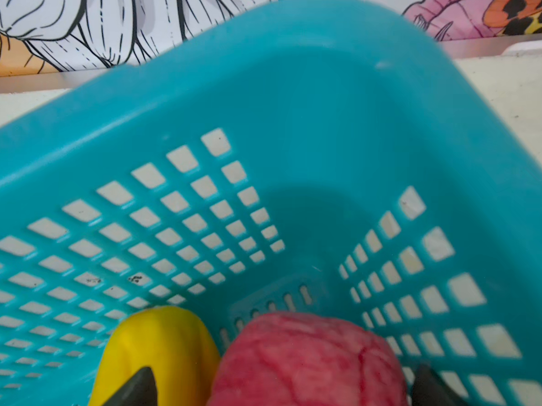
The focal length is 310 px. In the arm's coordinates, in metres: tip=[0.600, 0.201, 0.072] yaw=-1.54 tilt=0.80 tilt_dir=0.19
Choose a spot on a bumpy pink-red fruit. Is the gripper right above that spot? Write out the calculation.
Bumpy pink-red fruit: pixel (306, 402)
Spot straight below the gripper: (280, 384)
Error right in the picture ≈ 0.010 m
Error up in the picture ≈ -0.001 m
Picture right, in the arm's axes = (cos(yaw), sin(yaw)) = (cos(-1.54), sin(-1.54)) = (0.031, -1.000)
Picture up, in the arm's axes = (-sin(yaw), cos(yaw)) = (1.000, 0.031)
Move = error right · picture right + error up · picture up = 0.010 · (0.031, -1.000) + (-0.001) · (1.000, 0.031) = (-0.001, -0.010) m
New position = tip + move = (0.600, 0.201) + (-0.001, -0.010) = (0.599, 0.191) m
Distance to move = √((-0.001)² + (-0.010)²) = 0.010 m
Lined up (within 0.02 m)? 0.010 < 0.02, so yes
